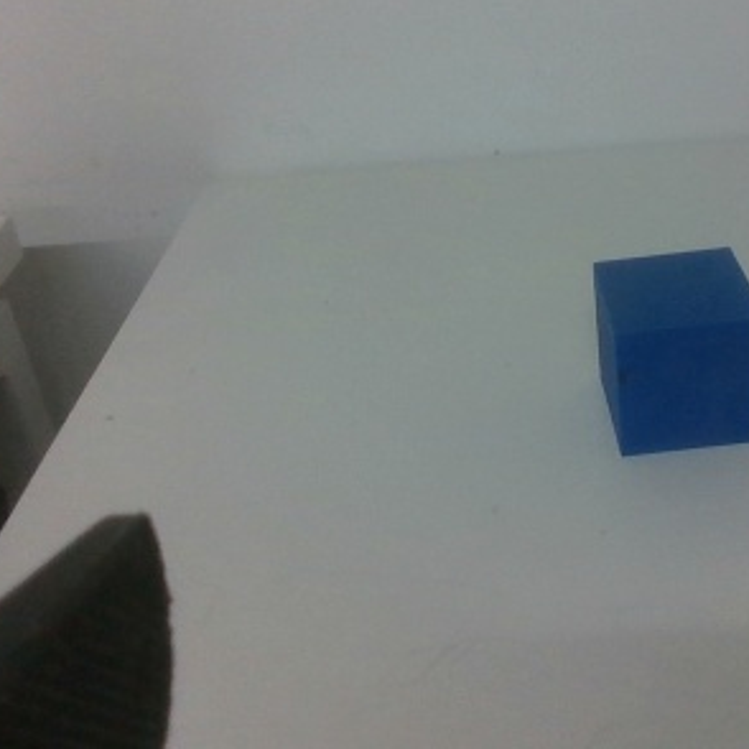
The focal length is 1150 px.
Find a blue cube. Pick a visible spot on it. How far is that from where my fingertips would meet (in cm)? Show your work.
Where the fingertips would meet: at (540, 573), depth ≈ 11.9 cm
Blue cube: at (681, 317), depth ≈ 37.5 cm
Ahead = object depth − fingertip depth = 37.5 − 11.9 = 25.6 cm
Right of the fingertips ≈ 5.4 cm
Down from the fingertips ≈ -2.2 cm
Total distance = √(ahead² + right² + down²) = √(25.6² + 5.4² + (-2.2)²) = 26.3 cm
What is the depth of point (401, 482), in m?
0.403
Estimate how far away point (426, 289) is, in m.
0.526
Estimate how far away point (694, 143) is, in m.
0.637
